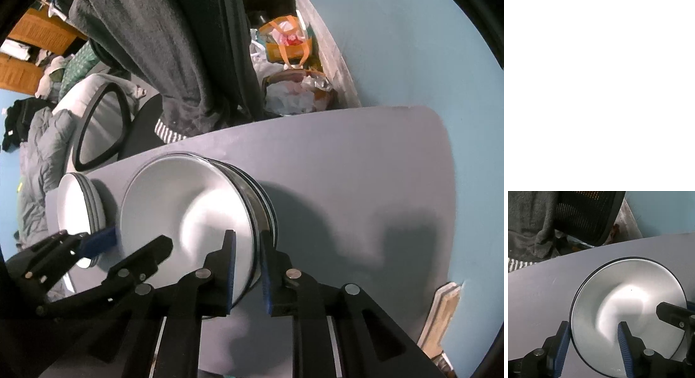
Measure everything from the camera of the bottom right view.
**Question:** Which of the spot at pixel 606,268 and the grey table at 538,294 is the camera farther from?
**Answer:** grey table at 538,294

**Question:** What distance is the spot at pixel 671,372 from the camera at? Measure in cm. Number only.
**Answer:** 6.2

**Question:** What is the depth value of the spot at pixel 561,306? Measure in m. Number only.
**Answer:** 0.185

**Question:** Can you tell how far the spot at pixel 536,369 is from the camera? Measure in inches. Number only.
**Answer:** 2.4

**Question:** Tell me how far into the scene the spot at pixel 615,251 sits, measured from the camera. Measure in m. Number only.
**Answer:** 0.206

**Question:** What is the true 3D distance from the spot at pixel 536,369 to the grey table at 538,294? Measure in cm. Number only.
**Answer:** 13.2

